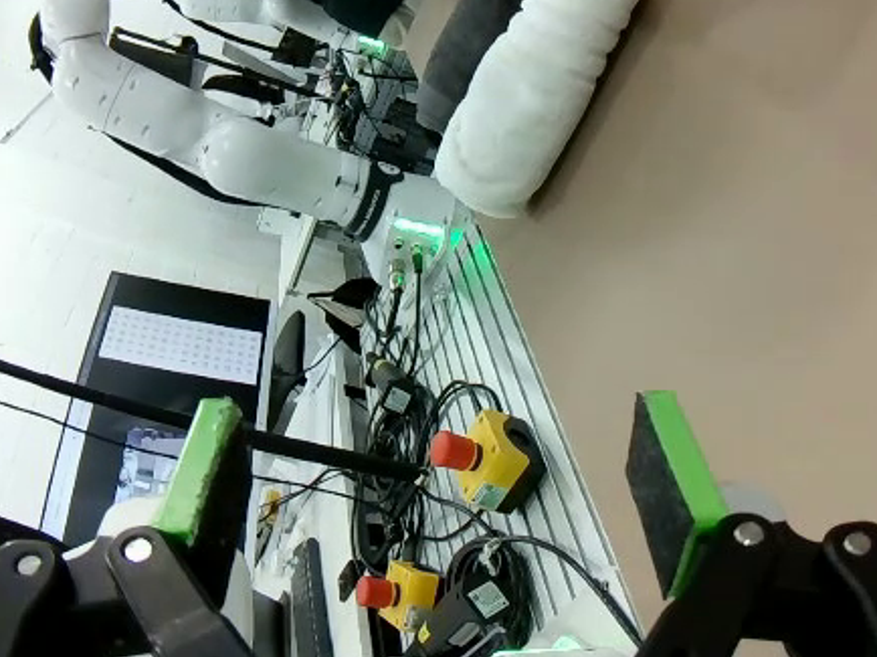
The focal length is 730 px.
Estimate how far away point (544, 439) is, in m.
0.731
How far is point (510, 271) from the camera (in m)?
0.585
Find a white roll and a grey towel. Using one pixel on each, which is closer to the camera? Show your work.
White roll: at (516, 120), depth ~ 51.9 cm
Grey towel: at (488, 5), depth ~ 66.3 cm
Comparison: 51.9 < 66.3
Closer: white roll
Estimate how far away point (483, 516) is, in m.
0.775
